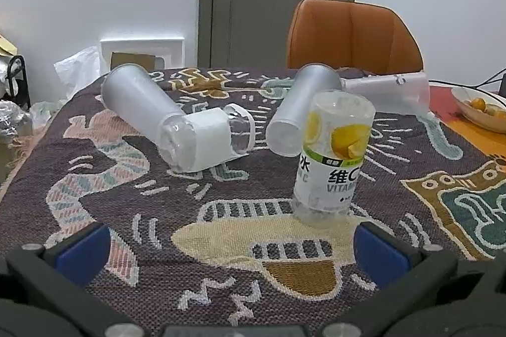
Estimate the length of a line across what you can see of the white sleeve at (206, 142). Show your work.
Real span ≈ 6.4 cm
Opposite edges: (200, 112), (211, 166)
Apparent span = √((211 - 200)² + (166 - 112)²) = 55 px
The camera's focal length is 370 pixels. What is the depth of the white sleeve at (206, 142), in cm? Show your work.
Depth = focal length · real span / apparent span = 370 · 6.4 / 55 = 43.1 cm
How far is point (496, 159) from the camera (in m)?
0.516
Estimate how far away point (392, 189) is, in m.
0.416
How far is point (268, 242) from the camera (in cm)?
33.3
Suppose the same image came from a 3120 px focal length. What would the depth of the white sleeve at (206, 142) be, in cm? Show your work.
Depth = focal length · real span / apparent span = 3120 · 6.4 / 55 = 363.1 cm
